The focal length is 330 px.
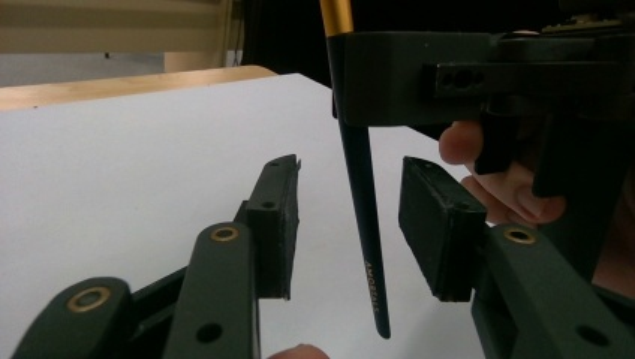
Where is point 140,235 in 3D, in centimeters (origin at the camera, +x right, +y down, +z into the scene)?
(-12.2, 3.8, 22.2)

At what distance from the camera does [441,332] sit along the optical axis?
216mm

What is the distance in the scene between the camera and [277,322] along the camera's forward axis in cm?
19.4

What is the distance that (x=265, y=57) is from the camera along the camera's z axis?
142.8cm

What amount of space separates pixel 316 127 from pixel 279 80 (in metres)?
0.161

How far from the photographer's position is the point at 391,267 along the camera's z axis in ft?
0.839

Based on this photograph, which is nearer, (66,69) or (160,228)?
(160,228)

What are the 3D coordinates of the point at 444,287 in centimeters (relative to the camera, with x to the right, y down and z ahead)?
(3.1, 2.7, 8.0)

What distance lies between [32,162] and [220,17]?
5.453 ft

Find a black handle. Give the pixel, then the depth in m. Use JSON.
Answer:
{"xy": [363, 202], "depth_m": 0.102}

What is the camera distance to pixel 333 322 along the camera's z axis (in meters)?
0.204

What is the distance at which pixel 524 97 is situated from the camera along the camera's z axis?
0.281ft

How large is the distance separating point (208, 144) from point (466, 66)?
11.60 inches

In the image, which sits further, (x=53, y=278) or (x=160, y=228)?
(x=160, y=228)

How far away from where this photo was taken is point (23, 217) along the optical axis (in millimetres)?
211

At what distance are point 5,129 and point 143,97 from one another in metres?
0.133

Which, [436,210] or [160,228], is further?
[160,228]

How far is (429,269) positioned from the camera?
8.5 cm
